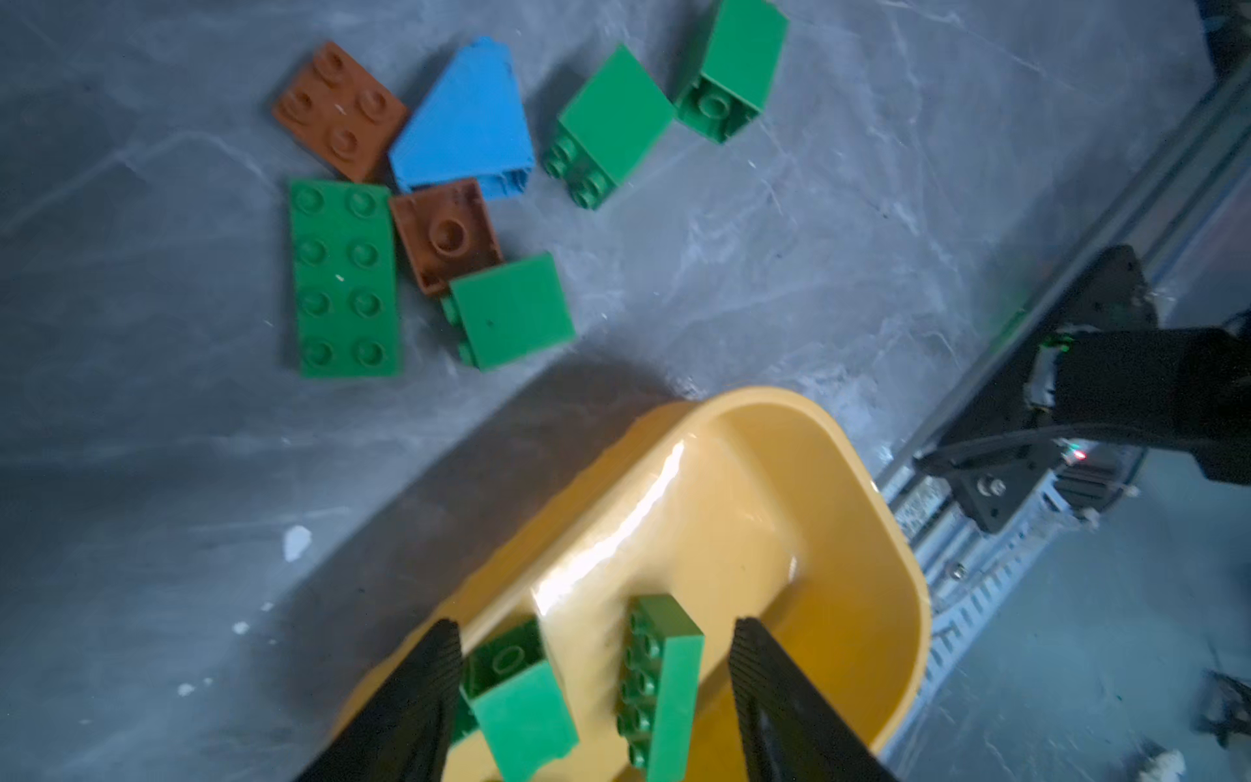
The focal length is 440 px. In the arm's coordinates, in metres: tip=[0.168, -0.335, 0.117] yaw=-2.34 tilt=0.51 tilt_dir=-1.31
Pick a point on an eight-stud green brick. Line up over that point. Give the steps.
Eight-stud green brick: at (346, 277)
Where the gripper would land: (558, 564)
Gap right in the picture ≈ -0.066 m
Gap up in the picture ≈ 0.087 m
Picture right, in the arm's axes = (cos(yaw), sin(yaw)) = (cos(-2.34), sin(-2.34)) = (-0.696, -0.718)
Picture up, in the arm's axes = (-sin(yaw), cos(yaw)) = (0.718, -0.696)
Move = gap right × picture right + gap up × picture up = -0.066 × (-0.696, -0.718) + 0.087 × (0.718, -0.696) = (0.108, -0.013) m
Goal = tip + move = (0.168, -0.335) + (0.108, -0.013) = (0.276, -0.348) m
Length of the move = √(0.108² + (-0.013)²) = 0.109 m
Lined up before moving (within 0.02 m)? 0.109 ≥ 0.02, so no
